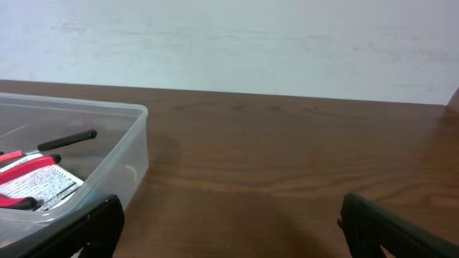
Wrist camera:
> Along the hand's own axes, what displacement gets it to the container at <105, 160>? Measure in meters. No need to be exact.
0.12 to the left; 0.05 down; 0.12 forward
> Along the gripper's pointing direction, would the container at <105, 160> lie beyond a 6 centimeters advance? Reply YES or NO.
YES
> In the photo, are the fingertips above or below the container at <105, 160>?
below
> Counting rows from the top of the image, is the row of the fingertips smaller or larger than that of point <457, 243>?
smaller
